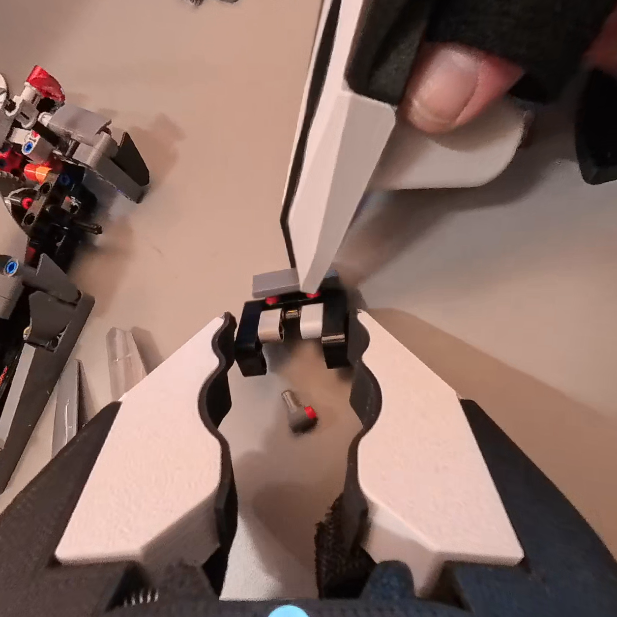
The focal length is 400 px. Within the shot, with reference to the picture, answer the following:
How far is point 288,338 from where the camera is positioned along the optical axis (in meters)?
0.16

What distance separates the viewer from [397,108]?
0.11 metres

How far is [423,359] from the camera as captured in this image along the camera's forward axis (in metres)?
0.14

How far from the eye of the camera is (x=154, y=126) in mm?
219

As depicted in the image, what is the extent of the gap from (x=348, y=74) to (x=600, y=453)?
0.13 m

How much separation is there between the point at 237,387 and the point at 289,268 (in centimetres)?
5.2

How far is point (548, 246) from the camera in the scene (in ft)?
0.48

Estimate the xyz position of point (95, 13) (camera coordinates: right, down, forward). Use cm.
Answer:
(-13.3, -17.8, 26.4)

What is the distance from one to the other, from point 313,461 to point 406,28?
12.6 cm

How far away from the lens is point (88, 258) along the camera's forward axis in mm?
201

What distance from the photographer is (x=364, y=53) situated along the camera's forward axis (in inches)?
3.68

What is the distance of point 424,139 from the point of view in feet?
0.39

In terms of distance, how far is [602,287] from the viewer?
0.14 m

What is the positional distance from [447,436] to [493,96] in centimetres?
8.1

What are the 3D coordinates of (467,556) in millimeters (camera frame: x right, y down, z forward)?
(25, 39, 58)

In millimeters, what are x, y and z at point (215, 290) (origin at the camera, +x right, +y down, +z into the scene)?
(-42, -6, 176)
